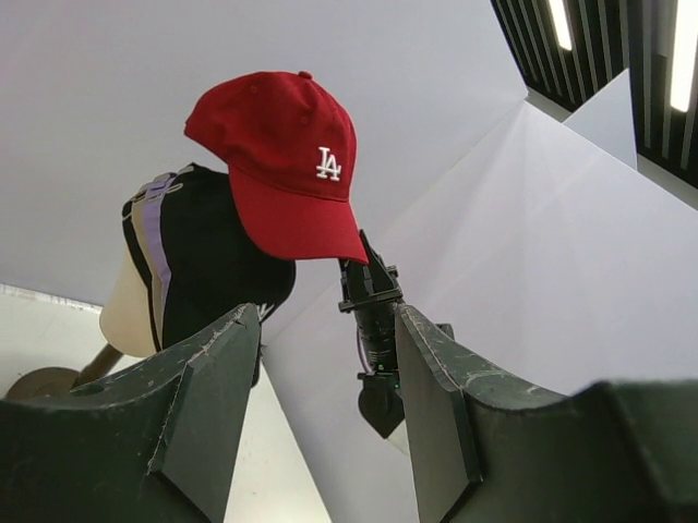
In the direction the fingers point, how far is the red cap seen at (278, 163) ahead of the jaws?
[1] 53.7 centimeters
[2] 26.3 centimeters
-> 2
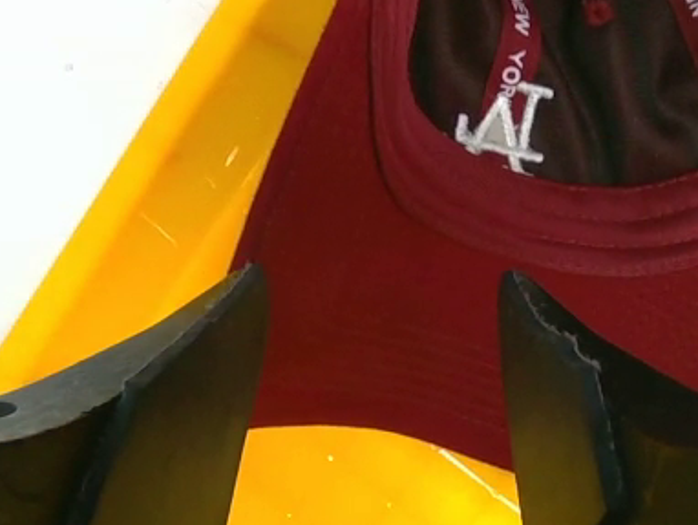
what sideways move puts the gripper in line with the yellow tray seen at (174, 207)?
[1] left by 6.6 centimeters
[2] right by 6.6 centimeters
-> 1
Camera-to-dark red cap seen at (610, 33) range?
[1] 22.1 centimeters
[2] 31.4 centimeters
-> 1
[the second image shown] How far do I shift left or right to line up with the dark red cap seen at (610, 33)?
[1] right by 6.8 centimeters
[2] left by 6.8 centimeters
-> 1
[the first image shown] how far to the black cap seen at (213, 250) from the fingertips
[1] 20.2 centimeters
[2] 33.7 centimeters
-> 2
